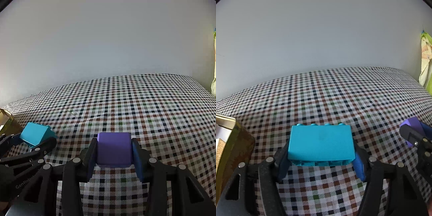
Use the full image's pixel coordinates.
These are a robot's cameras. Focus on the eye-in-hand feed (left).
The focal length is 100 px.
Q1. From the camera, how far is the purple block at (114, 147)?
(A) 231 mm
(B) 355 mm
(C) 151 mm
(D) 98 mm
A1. (D) 98 mm

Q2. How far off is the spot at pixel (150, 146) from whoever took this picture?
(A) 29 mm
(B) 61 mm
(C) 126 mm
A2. (C) 126 mm

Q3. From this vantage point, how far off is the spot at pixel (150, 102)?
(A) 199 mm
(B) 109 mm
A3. (A) 199 mm

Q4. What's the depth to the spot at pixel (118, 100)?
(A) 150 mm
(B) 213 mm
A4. (B) 213 mm

